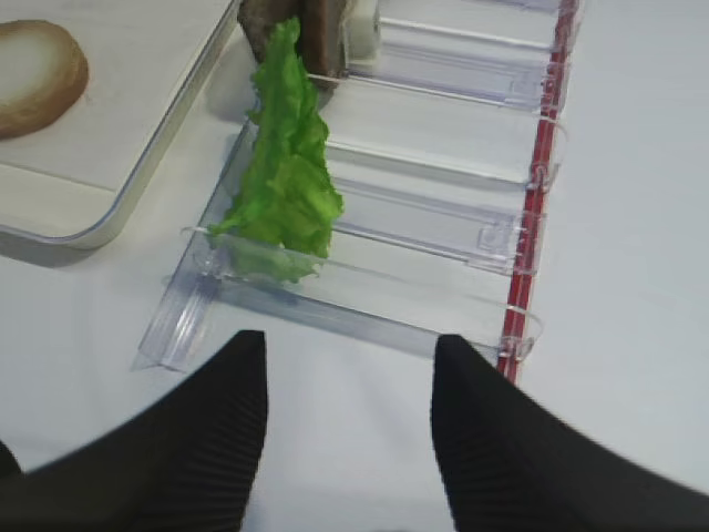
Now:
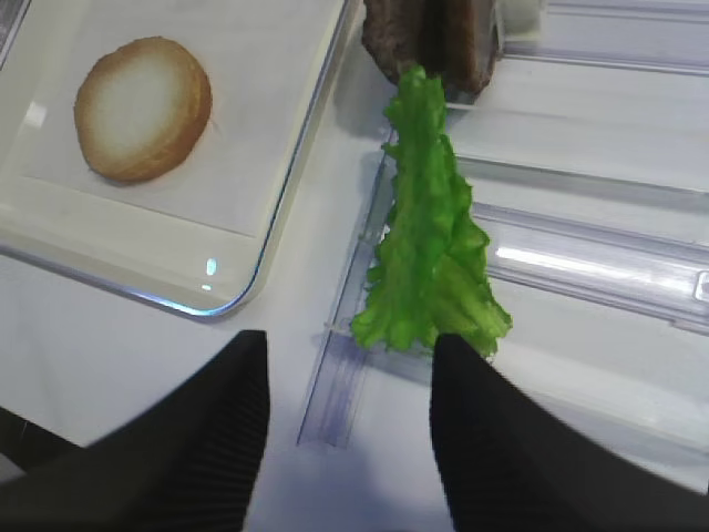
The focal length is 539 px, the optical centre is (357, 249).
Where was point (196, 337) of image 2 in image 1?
[36, 279]
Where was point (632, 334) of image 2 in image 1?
[435, 270]
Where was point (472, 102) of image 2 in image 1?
[323, 103]
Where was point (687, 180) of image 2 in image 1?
[474, 166]
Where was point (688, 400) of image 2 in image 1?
[474, 317]
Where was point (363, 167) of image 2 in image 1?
[227, 142]
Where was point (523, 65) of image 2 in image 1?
[363, 83]
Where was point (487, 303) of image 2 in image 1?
[326, 191]
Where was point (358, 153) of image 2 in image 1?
[223, 133]
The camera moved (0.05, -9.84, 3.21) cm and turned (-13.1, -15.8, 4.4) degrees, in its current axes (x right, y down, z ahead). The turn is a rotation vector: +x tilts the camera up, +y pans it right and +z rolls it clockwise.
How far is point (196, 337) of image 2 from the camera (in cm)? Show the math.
Same point in image 1: (36, 279)
Lens distortion: small
Corrected for the turn = (36, 279) rotated by (13.1, 15.8, -4.4) degrees = (210, 175)
Disparity in y = 175 − 337 = -162 px
Pixels from centre = 175 − 249 = -74 px
Depth = (focal length × move down − pixels from centre × move ahead) ÷ disparity = (539 × (-9.84) − (-74) × 3.21) ÷ (-162) = (-5303.76 − (-237.54)) ÷ (-162) = -5066.22 ÷ (-162) = 31.3 cm
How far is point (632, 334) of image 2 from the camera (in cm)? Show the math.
Same point in image 1: (435, 270)
Lens distortion: small
Corrected for the turn = (435, 270) rotated by (13.1, 15.8, -4.4) degrees = (598, 128)
Disparity in y = 128 − 334 = -206 px
Pixels from centre = 128 − 249 = -121 px
Depth = (focal length × move down − pixels from centre × move ahead) ÷ disparity = (539 × (-9.84) − (-121) × 3.21) ÷ (-206) = (-5303.76 − (-388.41)) ÷ (-206) = -4915.35 ÷ (-206) = 23.9 cm
